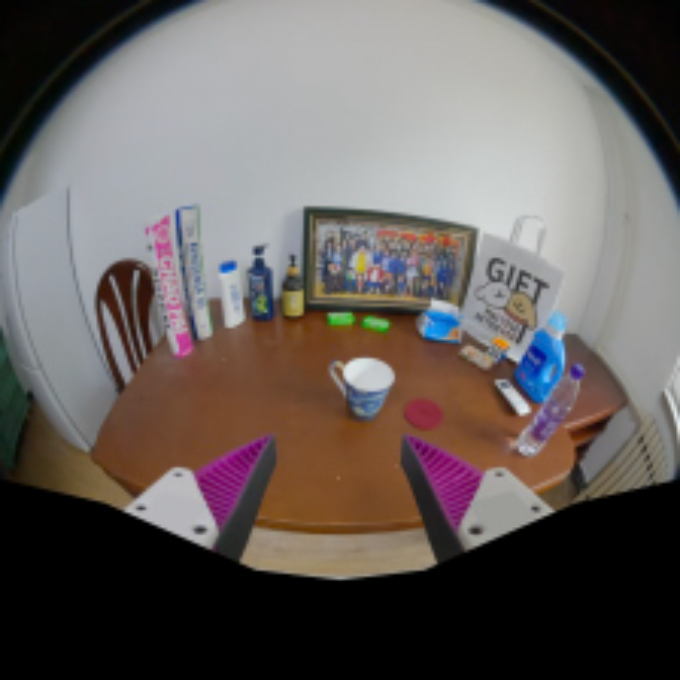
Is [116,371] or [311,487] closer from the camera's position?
[311,487]

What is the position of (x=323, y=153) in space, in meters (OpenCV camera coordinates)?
(-0.059, -0.598, 0.701)

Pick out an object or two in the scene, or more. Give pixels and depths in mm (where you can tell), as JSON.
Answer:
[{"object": "tall pink carton", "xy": [171, 280], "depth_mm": 542}, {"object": "small pink disc", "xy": [426, 408], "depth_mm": 560}, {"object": "framed group photograph", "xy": [387, 256], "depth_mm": 847}, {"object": "single ceramic mug", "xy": [362, 387]}, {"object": "blue box", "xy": [441, 323], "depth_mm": 785}]

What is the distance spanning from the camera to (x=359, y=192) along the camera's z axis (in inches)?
30.86

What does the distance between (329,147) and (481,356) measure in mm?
811

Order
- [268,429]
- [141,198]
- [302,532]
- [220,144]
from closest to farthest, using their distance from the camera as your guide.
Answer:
[302,532]
[268,429]
[220,144]
[141,198]

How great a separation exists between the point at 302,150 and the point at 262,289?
1.577 ft

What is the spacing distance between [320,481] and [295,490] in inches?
1.78

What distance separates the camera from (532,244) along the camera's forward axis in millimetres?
847

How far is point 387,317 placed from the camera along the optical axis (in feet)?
2.976

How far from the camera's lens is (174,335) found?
1.984ft

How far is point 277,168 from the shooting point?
2.352 ft

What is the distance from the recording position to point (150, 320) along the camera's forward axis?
84.8 centimetres

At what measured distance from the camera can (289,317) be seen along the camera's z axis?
2.815ft

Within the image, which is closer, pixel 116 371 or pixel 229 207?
pixel 229 207

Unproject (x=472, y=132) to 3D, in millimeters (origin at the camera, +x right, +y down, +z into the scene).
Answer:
(474, -751, 638)

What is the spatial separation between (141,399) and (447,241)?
1048 millimetres

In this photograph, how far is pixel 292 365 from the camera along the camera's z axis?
0.656m
